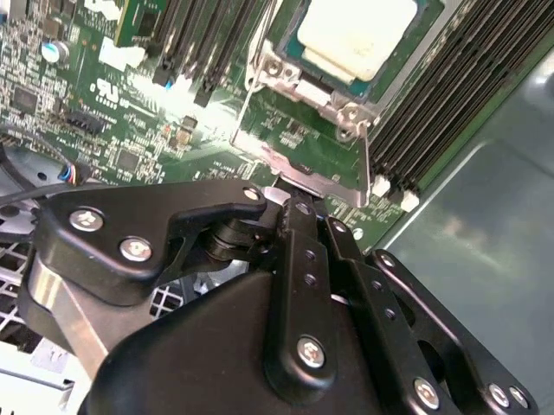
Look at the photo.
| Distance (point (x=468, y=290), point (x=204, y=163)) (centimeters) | 20.2 |
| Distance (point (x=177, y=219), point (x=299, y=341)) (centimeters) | 4.3 |
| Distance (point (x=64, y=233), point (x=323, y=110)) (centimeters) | 14.2 |
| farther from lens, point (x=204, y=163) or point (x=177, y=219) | point (x=204, y=163) |
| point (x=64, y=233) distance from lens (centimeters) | 6.4 |
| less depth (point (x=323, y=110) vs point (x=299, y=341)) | point (x=299, y=341) |
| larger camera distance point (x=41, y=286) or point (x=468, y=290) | point (x=468, y=290) |
